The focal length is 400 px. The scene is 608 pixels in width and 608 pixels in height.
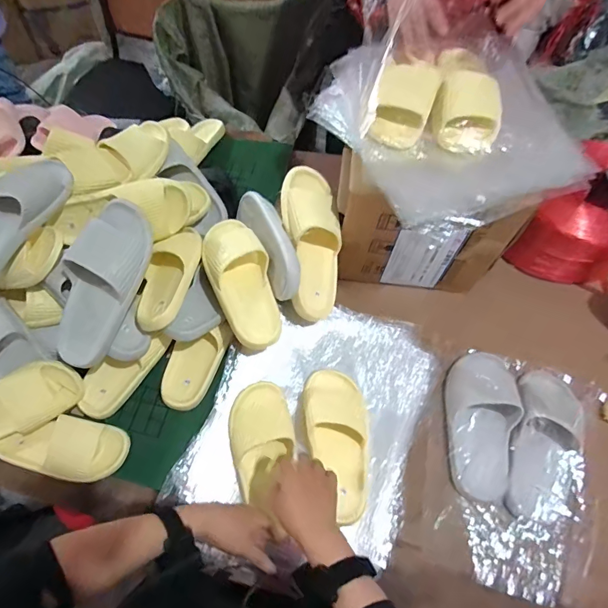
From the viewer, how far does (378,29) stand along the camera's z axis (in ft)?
2.400

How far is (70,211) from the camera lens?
0.649 meters

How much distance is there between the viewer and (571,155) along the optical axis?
2.208 feet

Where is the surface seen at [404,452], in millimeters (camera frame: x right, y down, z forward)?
(160, 250, 663)

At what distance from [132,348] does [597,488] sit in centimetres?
75.9

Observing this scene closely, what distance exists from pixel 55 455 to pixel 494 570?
70.3 cm

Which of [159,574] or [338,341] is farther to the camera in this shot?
[338,341]

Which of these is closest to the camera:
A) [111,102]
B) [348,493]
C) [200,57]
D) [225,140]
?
[348,493]

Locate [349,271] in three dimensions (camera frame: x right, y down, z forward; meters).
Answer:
(0.082, -0.057, 0.818)

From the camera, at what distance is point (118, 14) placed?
1.500 meters

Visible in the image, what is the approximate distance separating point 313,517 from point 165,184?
568 millimetres

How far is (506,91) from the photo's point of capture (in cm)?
74.3

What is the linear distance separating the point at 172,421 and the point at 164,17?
3.566ft

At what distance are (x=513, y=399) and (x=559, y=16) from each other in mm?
1848

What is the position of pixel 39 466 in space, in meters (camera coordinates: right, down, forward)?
(-0.446, 0.275, 0.583)

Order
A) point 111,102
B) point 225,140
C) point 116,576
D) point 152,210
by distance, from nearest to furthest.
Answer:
1. point 116,576
2. point 152,210
3. point 225,140
4. point 111,102

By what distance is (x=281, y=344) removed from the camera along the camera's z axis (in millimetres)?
735

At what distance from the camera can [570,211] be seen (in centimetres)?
81.9

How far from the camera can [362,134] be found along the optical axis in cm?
68.1

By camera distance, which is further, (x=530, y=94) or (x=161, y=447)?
(x=530, y=94)

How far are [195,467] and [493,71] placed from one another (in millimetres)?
817

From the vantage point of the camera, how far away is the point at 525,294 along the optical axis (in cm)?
104.2
